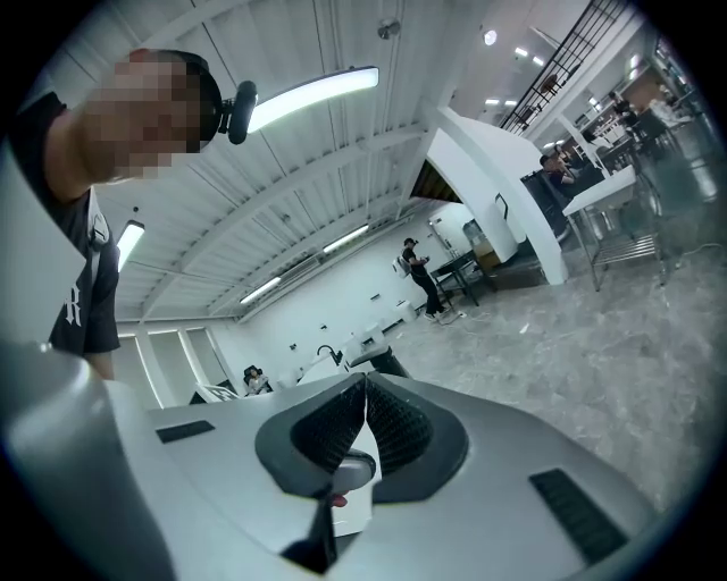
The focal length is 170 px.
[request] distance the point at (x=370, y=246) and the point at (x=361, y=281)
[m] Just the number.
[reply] 0.96
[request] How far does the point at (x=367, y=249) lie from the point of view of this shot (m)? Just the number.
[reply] 4.40
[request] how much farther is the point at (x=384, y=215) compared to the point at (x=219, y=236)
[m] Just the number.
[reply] 2.26
